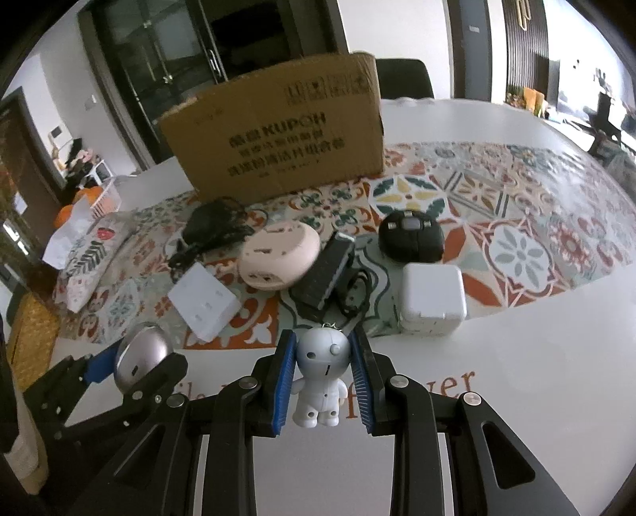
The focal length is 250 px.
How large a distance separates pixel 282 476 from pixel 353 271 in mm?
155

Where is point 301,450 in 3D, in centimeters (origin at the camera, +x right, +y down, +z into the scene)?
(-1.3, 11.5, 12.8)

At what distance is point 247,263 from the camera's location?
18.2 centimetres

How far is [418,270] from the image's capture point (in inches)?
6.15

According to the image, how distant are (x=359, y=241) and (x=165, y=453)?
0.691 ft

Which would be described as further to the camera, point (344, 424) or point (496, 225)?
point (496, 225)

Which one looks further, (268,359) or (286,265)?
(286,265)

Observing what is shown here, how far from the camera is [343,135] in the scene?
0.756ft

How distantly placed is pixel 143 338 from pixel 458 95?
13.307 feet

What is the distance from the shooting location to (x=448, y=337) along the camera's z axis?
0.502 ft

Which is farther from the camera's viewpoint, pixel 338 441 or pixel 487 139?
pixel 487 139

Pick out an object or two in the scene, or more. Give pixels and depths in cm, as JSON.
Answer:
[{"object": "black round gadget", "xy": [411, 235], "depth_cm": 18.0}, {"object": "white flat box", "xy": [204, 303], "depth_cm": 19.4}, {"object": "black bar", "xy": [326, 273], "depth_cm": 17.3}, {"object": "white cube charger", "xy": [433, 299], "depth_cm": 14.2}, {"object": "brown cardboard box", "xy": [278, 134], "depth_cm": 22.0}, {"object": "patterned mat", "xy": [516, 246], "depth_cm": 18.1}]

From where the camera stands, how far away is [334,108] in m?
0.203

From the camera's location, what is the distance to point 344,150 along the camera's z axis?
245mm

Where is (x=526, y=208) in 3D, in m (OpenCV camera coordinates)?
(0.240, -0.076, 0.206)

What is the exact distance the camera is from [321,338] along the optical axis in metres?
0.107

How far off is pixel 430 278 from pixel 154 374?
0.183 meters

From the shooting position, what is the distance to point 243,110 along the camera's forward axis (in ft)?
0.628
